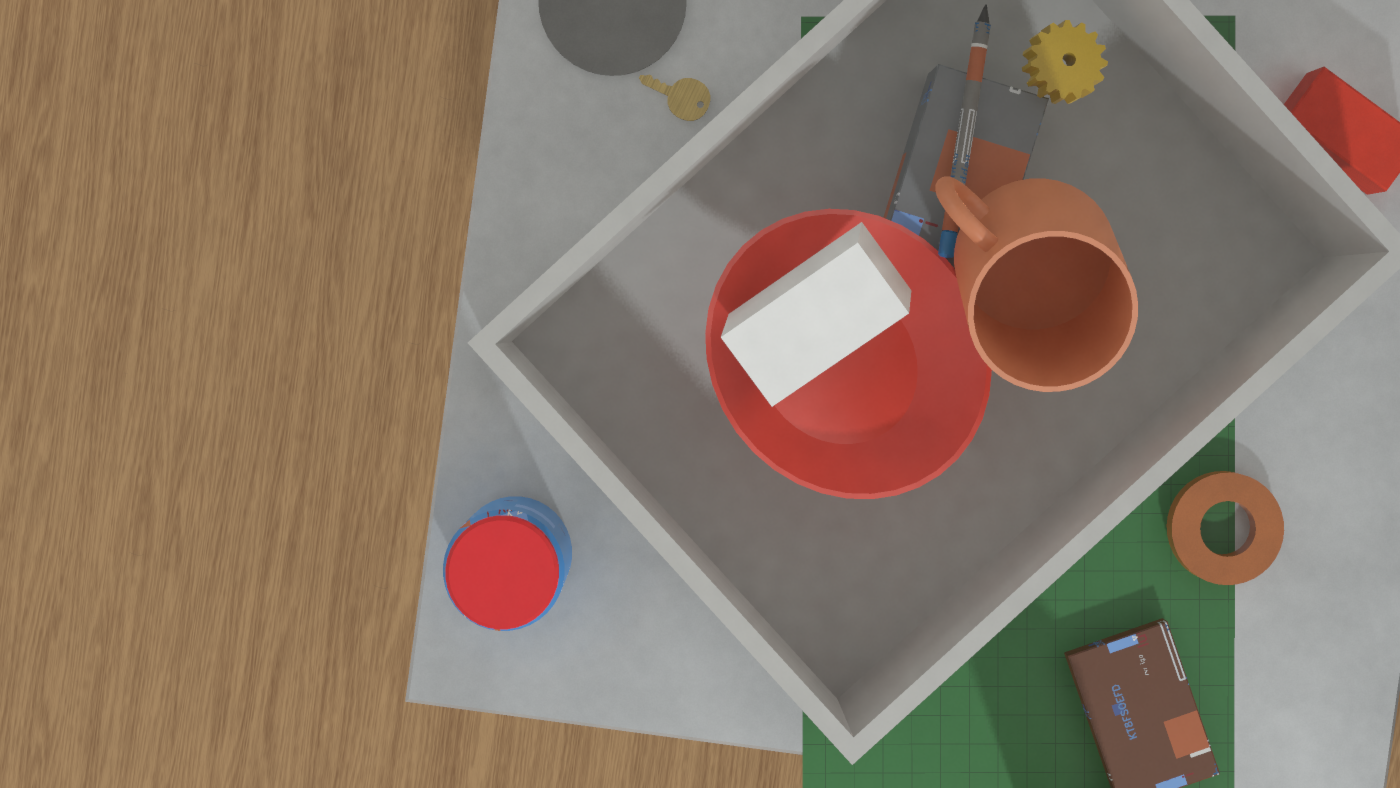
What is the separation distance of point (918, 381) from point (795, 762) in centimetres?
77.8

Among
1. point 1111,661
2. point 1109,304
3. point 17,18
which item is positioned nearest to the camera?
point 1109,304

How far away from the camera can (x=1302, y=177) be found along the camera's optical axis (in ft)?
5.595

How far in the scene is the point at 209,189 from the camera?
2.446 metres

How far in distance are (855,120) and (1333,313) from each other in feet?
1.030

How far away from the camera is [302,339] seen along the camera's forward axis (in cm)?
245.0

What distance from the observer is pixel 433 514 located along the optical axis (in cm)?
183.2

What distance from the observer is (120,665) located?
245.5 centimetres

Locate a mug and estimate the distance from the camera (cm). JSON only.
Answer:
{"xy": [1041, 285], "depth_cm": 173.3}

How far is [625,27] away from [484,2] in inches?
25.24

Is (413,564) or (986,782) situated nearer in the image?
(986,782)

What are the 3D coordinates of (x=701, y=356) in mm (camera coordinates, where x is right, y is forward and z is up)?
(1, 1828, 22)

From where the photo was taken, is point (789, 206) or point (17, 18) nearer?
point (789, 206)

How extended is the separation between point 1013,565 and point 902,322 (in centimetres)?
14.7

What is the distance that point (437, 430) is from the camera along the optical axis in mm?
2452

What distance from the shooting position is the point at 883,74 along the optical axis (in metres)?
1.824

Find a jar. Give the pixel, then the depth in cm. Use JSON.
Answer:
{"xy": [508, 563], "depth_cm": 168.3}

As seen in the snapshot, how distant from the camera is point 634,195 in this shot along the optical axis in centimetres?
165.8

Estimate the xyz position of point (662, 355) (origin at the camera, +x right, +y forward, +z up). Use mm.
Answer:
(-22, 1827, 22)
